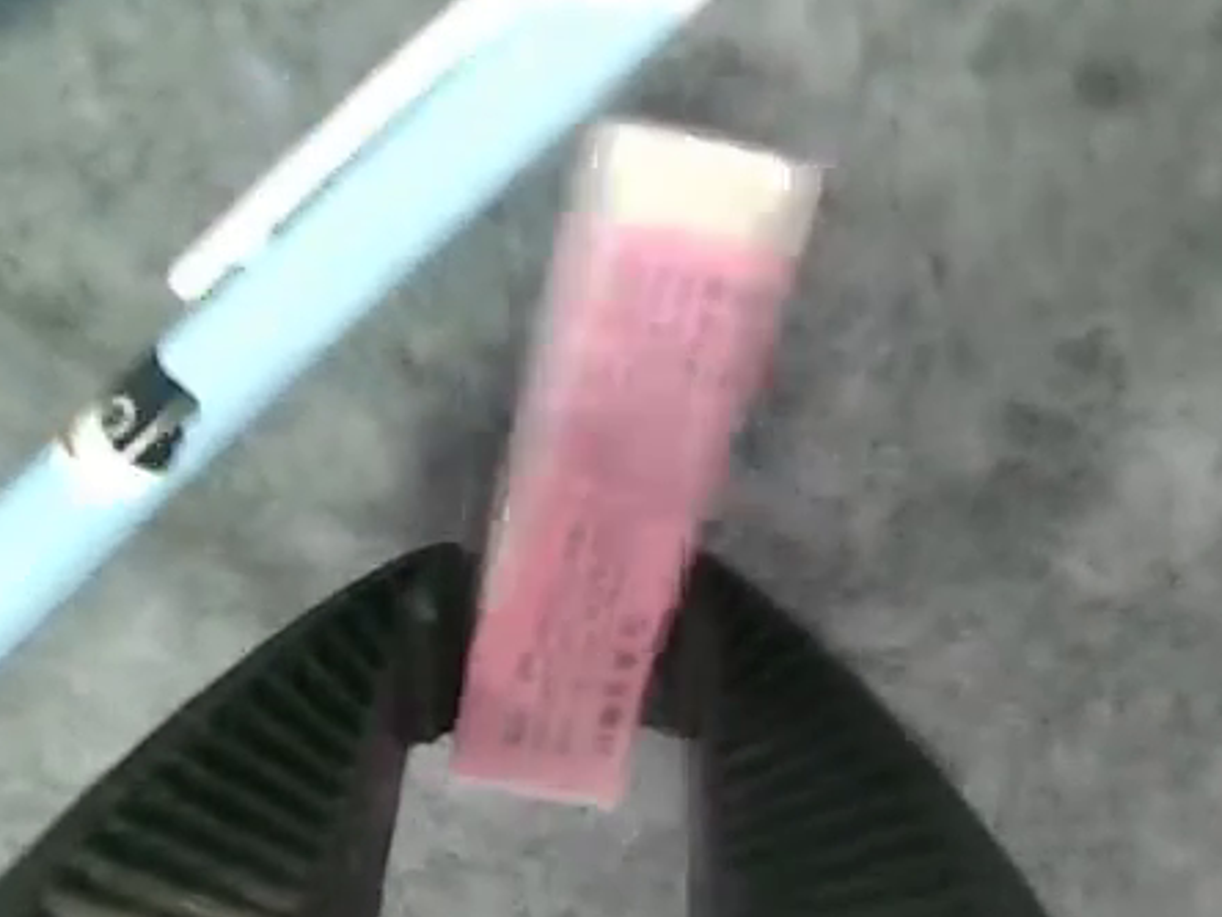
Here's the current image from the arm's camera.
What is the longest dimension of the pink eraser?
[A] 3.3 cm
[B] 6.0 cm
[C] 10.8 cm
[D] 1.9 cm
=> B
how far away is the pink eraser from the camera in this shot
[A] 20.8 cm
[B] 10.2 cm
[C] 42.5 cm
[D] 86.8 cm
=> B
The pink eraser width?
=> 1.8 cm.
Compute the depth of the pen in camera coordinates.
[A] 5.3 cm
[B] 2.7 cm
[C] 1.3 cm
[D] 10.6 cm
=> D
